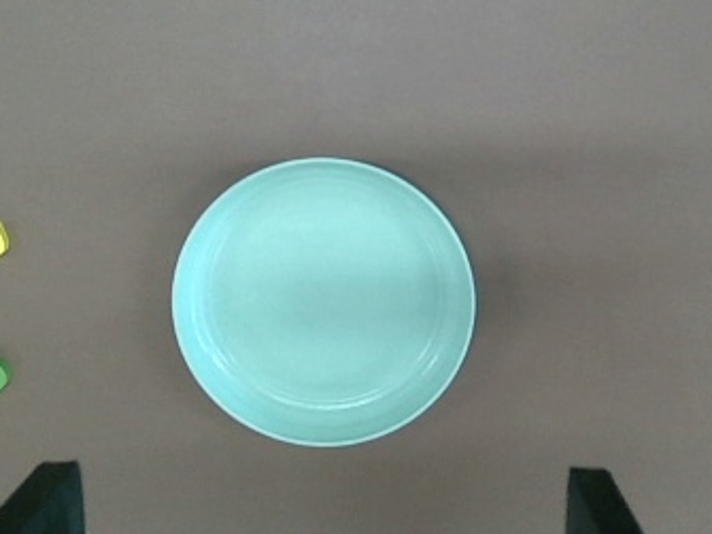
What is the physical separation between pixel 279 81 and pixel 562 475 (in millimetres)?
342

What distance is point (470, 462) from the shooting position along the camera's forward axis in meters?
0.601

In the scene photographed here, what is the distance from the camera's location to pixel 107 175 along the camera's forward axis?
553 millimetres

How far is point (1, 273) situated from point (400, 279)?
274 millimetres

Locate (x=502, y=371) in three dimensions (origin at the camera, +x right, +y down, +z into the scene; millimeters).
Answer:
(103, 72, 581)

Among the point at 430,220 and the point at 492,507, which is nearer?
the point at 430,220

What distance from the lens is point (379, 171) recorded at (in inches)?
20.61

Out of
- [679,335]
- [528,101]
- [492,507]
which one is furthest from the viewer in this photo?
[492,507]

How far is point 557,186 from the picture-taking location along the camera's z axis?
0.543 meters

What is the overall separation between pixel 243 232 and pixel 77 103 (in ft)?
0.454

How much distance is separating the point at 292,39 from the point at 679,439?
1.275 ft

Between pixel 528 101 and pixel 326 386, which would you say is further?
pixel 326 386

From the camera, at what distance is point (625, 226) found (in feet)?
1.801

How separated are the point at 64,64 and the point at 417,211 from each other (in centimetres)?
25.0

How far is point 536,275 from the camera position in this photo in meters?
0.561

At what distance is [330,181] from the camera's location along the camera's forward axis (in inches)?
21.32

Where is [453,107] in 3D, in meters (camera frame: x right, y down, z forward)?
(0.064, -0.105, 0.532)

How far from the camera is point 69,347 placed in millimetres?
589

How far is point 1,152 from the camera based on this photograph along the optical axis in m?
0.552

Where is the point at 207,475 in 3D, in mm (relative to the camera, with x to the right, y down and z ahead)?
(-106, 148, 612)

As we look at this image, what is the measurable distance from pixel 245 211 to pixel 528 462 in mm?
269

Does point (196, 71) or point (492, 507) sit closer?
point (196, 71)

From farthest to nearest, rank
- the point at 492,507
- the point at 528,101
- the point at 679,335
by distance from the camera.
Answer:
the point at 492,507 > the point at 679,335 > the point at 528,101
